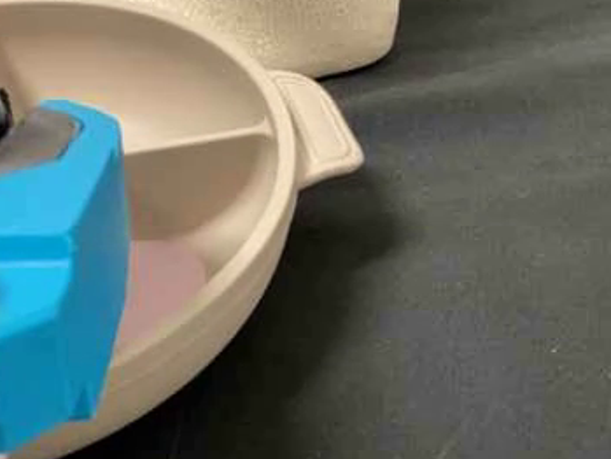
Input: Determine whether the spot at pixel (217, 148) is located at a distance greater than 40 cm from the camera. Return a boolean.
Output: False
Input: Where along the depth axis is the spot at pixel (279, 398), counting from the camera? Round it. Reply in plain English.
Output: The distance from the camera to the spot at pixel (279, 398) is 20 cm.
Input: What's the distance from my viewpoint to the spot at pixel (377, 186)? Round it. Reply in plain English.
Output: In camera coordinates, the spot at pixel (377, 186) has a depth of 26 cm.
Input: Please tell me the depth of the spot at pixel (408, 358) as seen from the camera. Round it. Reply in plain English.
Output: The distance between the camera and the spot at pixel (408, 358) comes out to 21 cm.
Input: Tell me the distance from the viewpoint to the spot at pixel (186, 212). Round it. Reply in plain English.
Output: Looking through the camera, the spot at pixel (186, 212) is about 23 cm away.
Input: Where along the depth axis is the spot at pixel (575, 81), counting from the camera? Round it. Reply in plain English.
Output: In this image, the depth of the spot at pixel (575, 81) is roughly 29 cm.
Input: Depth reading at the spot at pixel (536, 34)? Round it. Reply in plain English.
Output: The range from the camera to the spot at pixel (536, 34) is 31 cm.
